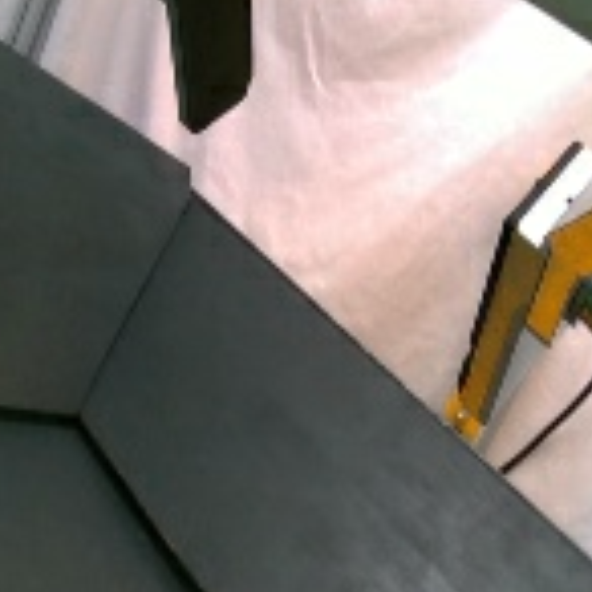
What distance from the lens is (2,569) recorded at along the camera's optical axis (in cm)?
32.5

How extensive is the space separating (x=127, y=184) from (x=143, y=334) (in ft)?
0.347

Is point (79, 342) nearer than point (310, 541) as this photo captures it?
No

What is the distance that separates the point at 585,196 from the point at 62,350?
1.430ft

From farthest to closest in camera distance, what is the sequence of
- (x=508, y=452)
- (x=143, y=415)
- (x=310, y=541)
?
(x=508, y=452)
(x=143, y=415)
(x=310, y=541)

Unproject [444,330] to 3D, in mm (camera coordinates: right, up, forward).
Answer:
(135, -24, 580)

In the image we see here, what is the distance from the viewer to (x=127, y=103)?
0.867 m

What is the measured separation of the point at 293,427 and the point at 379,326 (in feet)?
0.541

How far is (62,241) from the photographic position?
1.612 feet

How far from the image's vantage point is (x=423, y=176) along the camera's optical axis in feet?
2.059

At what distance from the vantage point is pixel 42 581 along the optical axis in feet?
1.106

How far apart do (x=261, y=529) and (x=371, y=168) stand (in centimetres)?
34.1

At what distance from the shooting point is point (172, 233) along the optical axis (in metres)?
0.603

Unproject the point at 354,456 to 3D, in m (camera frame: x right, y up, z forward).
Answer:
(0.043, -0.088, 0.460)

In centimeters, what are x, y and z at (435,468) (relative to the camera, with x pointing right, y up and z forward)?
(10.1, -9.4, 45.5)

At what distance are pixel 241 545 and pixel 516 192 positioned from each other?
0.335 meters

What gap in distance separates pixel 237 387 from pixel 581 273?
411 mm

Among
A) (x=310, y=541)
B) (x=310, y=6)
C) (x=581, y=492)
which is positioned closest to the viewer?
(x=310, y=541)

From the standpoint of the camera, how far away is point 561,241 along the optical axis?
101 mm

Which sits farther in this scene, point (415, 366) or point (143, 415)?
point (415, 366)

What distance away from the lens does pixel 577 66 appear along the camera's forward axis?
22.67 inches

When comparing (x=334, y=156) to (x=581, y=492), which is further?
(x=334, y=156)

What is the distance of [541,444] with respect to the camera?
1.750 feet
